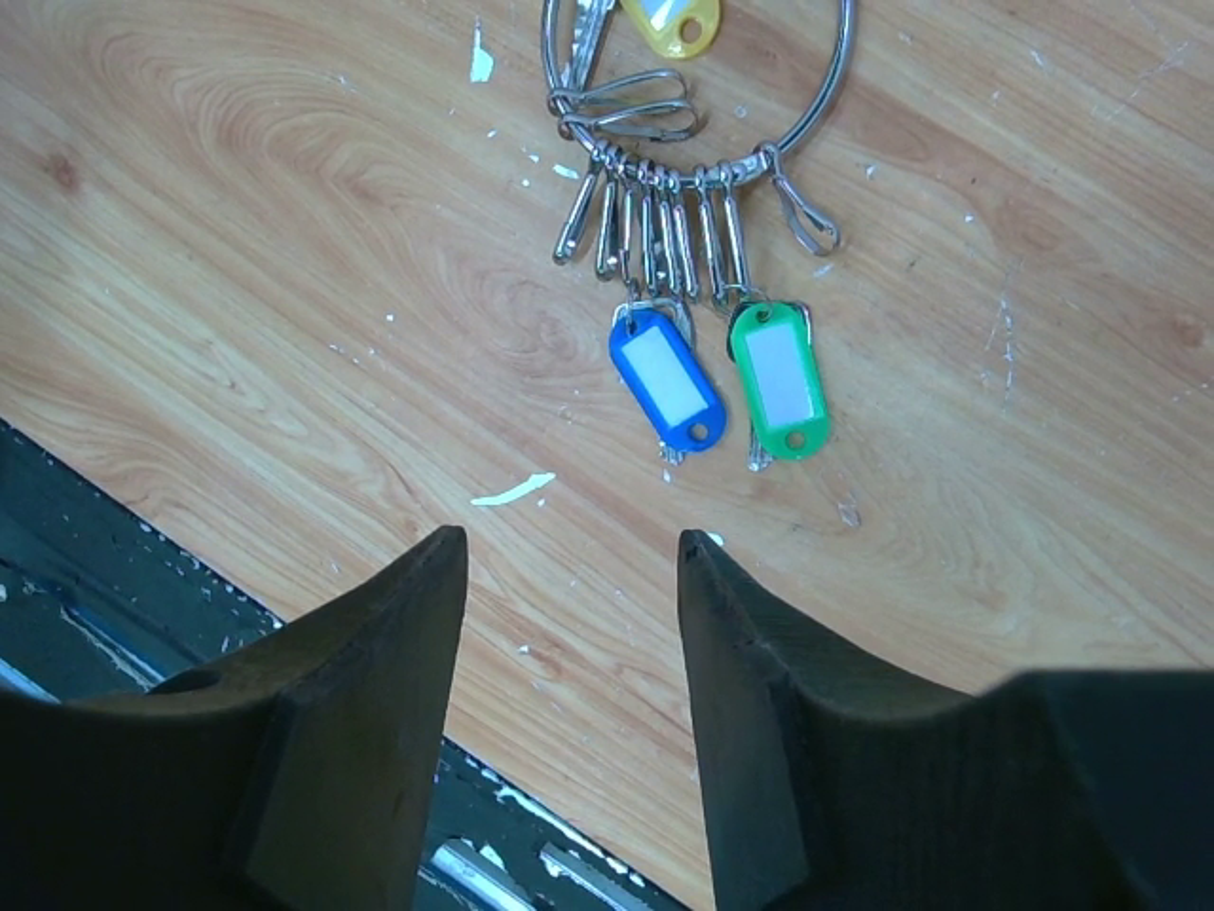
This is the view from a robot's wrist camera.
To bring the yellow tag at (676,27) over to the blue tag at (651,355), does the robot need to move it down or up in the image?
down
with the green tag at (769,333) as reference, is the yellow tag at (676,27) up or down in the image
up
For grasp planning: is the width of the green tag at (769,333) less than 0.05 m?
yes
